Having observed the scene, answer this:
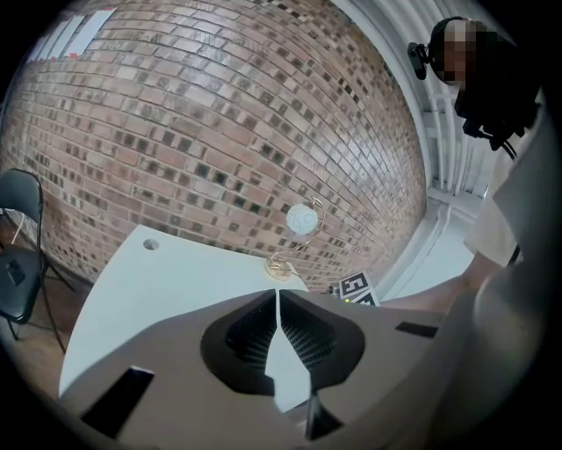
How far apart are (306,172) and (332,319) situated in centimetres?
63.2

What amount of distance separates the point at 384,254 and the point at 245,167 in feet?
6.945

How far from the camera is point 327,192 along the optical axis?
27.64 inches

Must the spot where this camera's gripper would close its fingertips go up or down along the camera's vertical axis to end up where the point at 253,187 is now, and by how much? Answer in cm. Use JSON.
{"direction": "up", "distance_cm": 20.2}

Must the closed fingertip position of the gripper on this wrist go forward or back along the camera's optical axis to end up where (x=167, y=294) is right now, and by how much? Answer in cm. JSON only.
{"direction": "forward", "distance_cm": 16.0}

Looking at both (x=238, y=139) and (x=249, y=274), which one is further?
(x=249, y=274)

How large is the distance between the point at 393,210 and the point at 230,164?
1570 millimetres

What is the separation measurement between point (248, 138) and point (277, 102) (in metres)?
0.196

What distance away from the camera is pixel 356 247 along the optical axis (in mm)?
1112

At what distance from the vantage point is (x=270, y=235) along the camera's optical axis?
2.284 ft

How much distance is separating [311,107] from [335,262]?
111.2 cm

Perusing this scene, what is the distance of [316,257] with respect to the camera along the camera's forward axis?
3.082 ft

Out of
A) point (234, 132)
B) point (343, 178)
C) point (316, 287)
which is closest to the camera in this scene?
point (234, 132)

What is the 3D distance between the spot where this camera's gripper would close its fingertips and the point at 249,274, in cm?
47.9

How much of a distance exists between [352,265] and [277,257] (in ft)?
3.200

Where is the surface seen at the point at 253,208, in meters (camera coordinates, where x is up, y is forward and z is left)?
(0.063, 0.594, 0.110)

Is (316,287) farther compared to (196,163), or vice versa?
(316,287)

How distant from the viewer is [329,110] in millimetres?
496

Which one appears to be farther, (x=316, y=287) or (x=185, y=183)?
(x=316, y=287)

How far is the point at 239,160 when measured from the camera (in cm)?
48.0

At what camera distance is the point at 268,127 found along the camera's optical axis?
458mm

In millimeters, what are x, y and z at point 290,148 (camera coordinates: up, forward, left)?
(318, 527, -55)

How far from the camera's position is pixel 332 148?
59.2 centimetres

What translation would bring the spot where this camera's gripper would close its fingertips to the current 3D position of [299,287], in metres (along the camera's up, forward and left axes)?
(-0.277, 0.513, -0.101)

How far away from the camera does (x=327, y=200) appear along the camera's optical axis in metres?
0.731

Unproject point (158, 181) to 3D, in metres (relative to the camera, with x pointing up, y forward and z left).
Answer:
(0.158, 0.397, 0.458)

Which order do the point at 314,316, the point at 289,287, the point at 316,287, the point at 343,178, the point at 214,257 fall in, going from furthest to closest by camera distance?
1. the point at 316,287
2. the point at 343,178
3. the point at 289,287
4. the point at 214,257
5. the point at 314,316
